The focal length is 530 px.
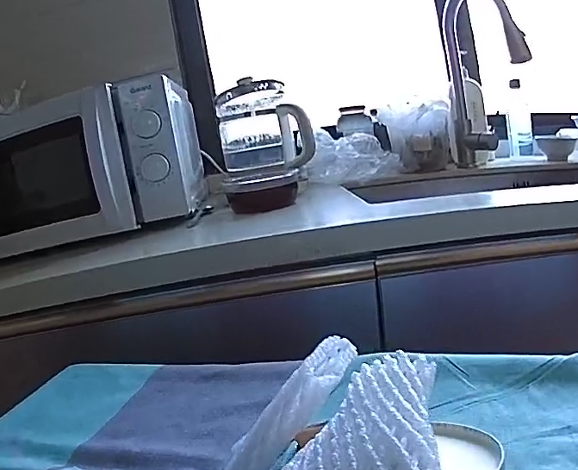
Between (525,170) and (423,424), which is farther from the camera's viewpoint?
(525,170)

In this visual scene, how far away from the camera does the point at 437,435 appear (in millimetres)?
210

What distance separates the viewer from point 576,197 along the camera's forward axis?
0.689 m

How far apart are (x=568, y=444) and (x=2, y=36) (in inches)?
54.48

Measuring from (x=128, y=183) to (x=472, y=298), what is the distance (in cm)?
56.6

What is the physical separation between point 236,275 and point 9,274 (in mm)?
375

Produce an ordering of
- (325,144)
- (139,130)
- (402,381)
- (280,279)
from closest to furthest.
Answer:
(402,381) < (280,279) < (139,130) < (325,144)

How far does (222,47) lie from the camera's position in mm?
1308

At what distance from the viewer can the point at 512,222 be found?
2.231 feet

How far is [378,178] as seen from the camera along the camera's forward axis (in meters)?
1.087

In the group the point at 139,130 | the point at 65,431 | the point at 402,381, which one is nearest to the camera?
the point at 402,381

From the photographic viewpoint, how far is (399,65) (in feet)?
4.370

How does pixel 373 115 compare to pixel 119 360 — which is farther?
pixel 373 115

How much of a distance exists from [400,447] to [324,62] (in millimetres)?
1277

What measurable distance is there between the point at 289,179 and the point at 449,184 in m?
0.400

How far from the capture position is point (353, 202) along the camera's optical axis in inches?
33.42

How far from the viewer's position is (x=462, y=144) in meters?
1.154

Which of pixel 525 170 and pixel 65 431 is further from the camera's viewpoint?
pixel 525 170

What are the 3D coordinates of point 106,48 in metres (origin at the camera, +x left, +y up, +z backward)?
(0.421, 0.461, -1.160)

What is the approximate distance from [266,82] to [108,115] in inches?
15.24

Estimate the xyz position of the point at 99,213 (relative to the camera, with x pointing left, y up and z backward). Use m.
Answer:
(0.306, 0.043, -0.827)

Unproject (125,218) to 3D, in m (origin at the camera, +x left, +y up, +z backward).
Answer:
(0.262, 0.032, -0.830)

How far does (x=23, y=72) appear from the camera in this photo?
1.149 m
